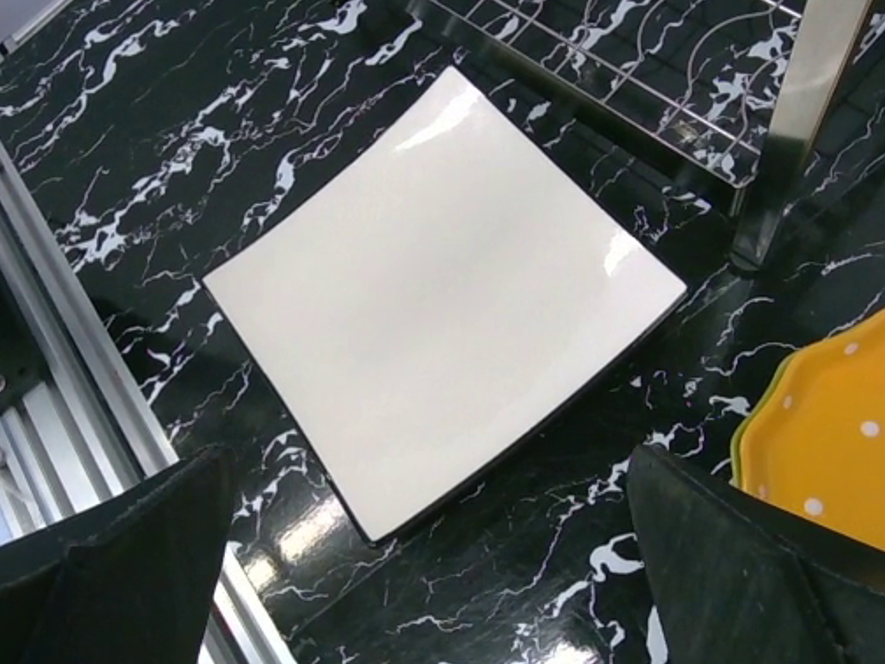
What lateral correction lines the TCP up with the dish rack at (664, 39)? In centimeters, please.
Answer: Right by 15.2 cm.
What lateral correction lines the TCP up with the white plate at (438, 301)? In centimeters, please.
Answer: Right by 0.2 cm.
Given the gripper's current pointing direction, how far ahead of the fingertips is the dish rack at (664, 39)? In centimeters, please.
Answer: 37.6 cm.
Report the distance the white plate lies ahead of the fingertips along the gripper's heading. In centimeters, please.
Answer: 21.3 cm.
